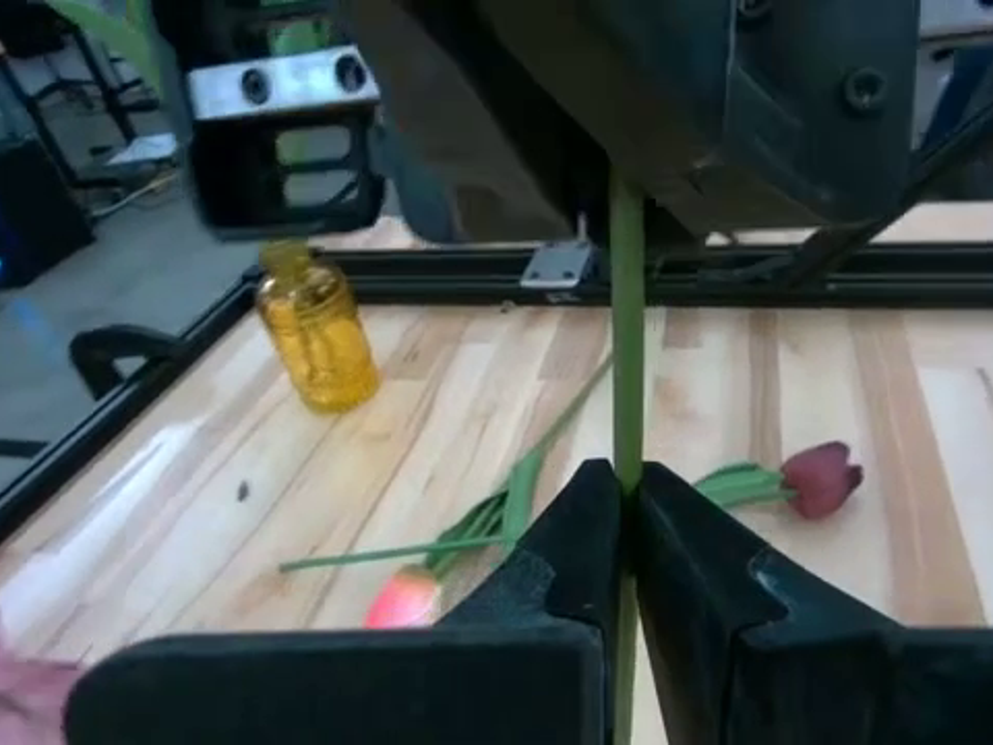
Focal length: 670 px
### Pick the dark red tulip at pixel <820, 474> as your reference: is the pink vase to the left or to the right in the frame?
Left.

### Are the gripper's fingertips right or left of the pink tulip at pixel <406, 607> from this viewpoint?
Right.

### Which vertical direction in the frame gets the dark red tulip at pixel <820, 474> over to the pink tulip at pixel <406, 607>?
Down.

